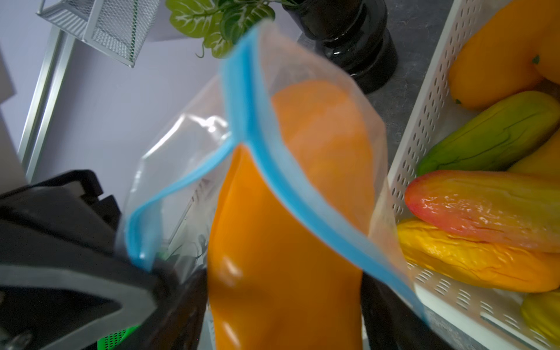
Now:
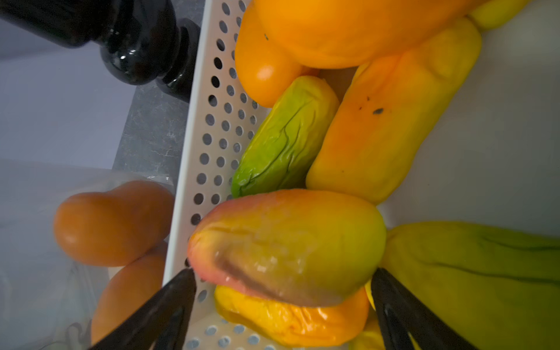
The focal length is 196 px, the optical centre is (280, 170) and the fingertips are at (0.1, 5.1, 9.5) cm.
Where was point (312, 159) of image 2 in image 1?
[519, 157]
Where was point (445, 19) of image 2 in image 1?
out of view
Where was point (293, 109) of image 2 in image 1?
[523, 114]
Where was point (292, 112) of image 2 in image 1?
[521, 117]
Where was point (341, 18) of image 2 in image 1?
out of view
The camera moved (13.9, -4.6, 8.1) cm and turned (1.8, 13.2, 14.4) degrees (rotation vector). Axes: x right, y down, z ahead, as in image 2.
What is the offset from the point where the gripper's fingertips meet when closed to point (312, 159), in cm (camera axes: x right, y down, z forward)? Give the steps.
Same point in image 1: (519, 157)
Lens distortion: small
With the camera's turn undone = (519, 157) rotated by (-1.8, -13.2, -14.4) degrees = (422, 123)
Shift in x = 422 - 312 = 110 px
Pixels from centre = 422 - 280 = 142 px
Depth = (focal length * move right - pixels from centre * move ahead) / shift = (196 * 13.9 - 142 * 8.1) / 110 = (2724.4 - 1150.2) / 110 = 1574.2 / 110 = 14.3 cm
Right of the camera = (x - centre x) * depth / focal length = (312 - 280) * 14.3 / 196 = 2.3 cm
Down from the camera = (y - centre y) * depth / focal length = (159 - 170) * 14.3 / 196 = -0.8 cm
From the fingertips = (right, down, depth) - fingertips = (2.3, -0.8, 14.3) - (0.1, 5.1, 9.5) = (2.2, -5.9, 4.8) cm
If I closed now, would that point be between the fingertips? no
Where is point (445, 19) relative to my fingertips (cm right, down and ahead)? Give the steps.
Same point in image 1: out of view, so can't triangulate
Depth ≈ 8.5 cm
Right of the camera ≈ 7.2 cm
Down from the camera ≈ -6.1 cm
From the fingertips = (right, down, depth) - fingertips = (7.2, -6.1, 8.5) - (0.1, 5.1, 9.5) = (7.1, -11.2, -1.0) cm
If I closed now, would that point be between the fingertips? no
